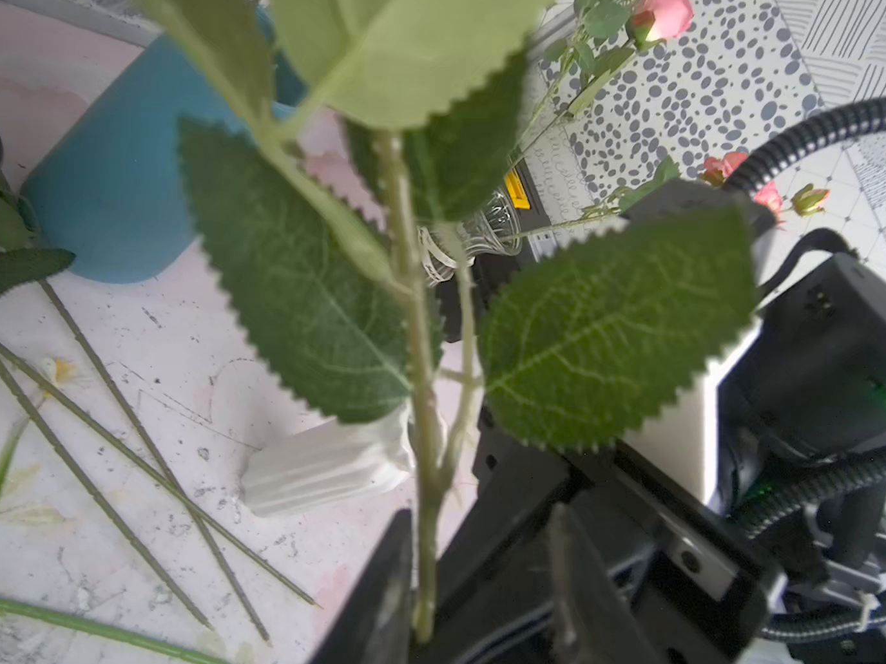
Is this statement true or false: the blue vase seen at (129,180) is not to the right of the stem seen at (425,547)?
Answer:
True
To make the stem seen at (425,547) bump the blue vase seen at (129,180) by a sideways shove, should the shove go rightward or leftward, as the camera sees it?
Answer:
Leftward
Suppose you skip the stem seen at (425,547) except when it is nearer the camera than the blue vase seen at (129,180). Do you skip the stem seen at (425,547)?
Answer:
No
